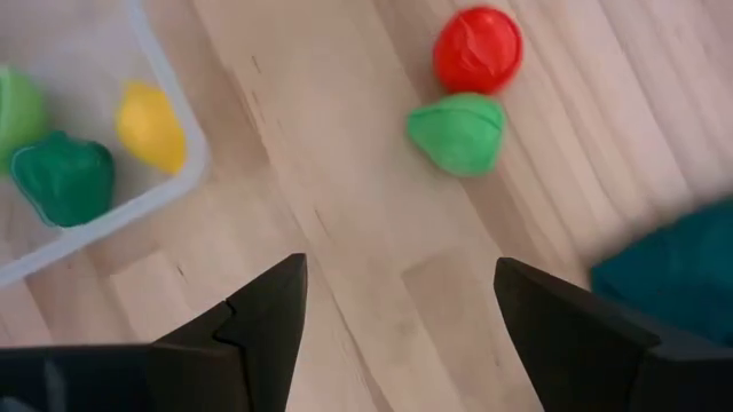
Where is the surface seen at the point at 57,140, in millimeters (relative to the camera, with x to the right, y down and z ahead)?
(-181, -41, 219)

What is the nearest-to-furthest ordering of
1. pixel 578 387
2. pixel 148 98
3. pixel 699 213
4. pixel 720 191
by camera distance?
pixel 578 387
pixel 148 98
pixel 699 213
pixel 720 191

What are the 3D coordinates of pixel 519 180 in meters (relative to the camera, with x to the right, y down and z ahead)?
(0.108, -0.021, 0.260)

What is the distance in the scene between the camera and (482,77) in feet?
0.734

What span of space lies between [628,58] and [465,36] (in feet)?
0.438

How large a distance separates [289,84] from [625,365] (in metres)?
0.246

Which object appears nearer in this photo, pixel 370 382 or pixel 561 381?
pixel 561 381

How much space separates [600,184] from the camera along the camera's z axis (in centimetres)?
26.1

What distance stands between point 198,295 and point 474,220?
19.6 centimetres

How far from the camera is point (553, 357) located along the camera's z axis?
83 millimetres

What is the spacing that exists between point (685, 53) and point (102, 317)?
0.448 metres

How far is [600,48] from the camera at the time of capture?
0.263 meters

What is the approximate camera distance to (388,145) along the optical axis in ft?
0.848

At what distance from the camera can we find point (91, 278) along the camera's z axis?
25.3 centimetres

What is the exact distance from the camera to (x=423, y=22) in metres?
0.261

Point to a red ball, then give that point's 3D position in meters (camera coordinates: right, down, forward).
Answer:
(477, 49), at (0.067, -0.095, 0.221)

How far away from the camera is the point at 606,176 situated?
0.261 metres

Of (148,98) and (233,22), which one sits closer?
(148,98)
